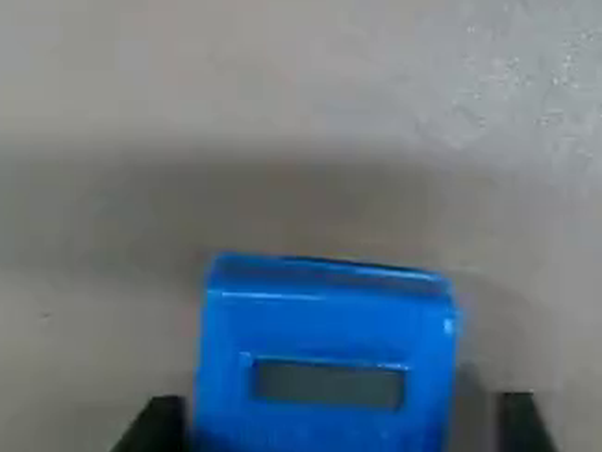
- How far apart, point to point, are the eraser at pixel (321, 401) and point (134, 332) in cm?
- 6.3 centimeters.
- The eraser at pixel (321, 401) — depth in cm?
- 14.2 centimeters.
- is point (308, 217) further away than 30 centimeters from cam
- No.
